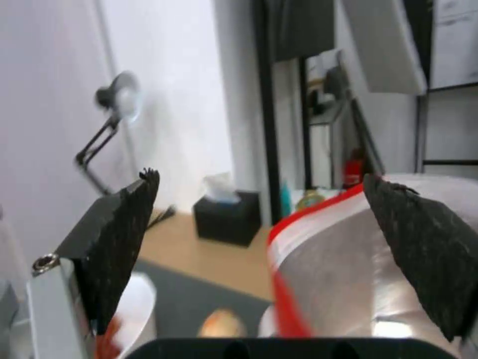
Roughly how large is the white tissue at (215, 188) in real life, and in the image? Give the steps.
True span ≈ 10.6 cm
Opposite edges: (204, 189), (235, 188)
Apparent span = √((235 - 204)² + (189 - 188)²) = 31 px
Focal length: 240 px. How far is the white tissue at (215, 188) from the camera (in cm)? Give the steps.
Depth = focal length · true span / apparent span = 240 · 10.6 / 31 = 82.1 cm
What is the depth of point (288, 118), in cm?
122.0
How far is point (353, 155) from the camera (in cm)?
277.9
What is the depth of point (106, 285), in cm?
7.8
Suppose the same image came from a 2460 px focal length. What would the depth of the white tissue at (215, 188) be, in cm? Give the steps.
Depth = focal length · true span / apparent span = 2460 · 10.6 / 31 = 841.2 cm
